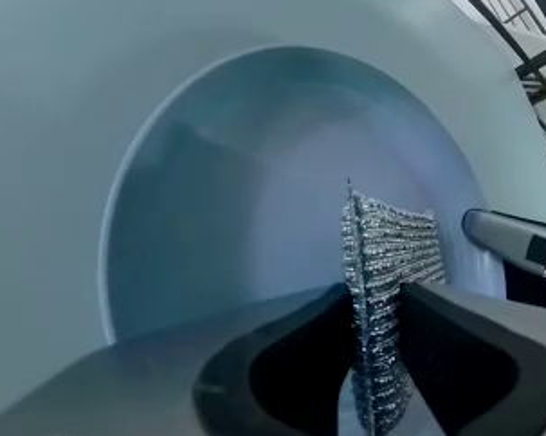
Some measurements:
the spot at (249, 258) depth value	13.7 cm
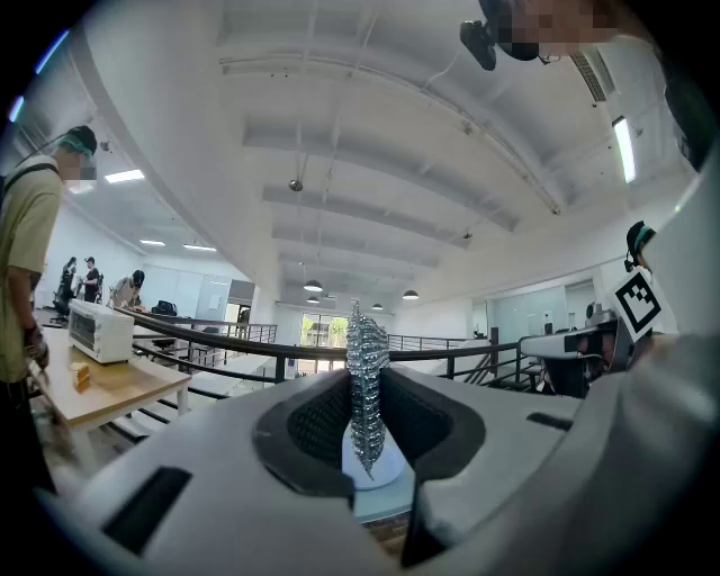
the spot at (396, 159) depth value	240.7 cm
